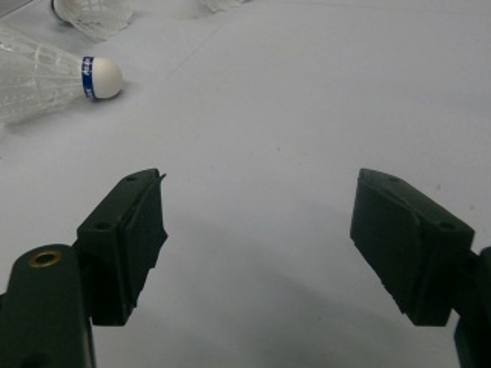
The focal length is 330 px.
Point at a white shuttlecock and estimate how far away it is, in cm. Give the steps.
Location: (29, 77)
Edges: (21, 120), (49, 44)
Apparent size = √((49 - 21)² + (120 - 44)²) = 81 px
Physical size ≈ 5.0 cm
Distance = focal length × physical size / apparent size = 330 × 5.0 / 81 = 20.4 cm
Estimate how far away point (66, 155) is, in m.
0.189
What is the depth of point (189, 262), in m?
0.135
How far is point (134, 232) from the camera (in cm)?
7.7
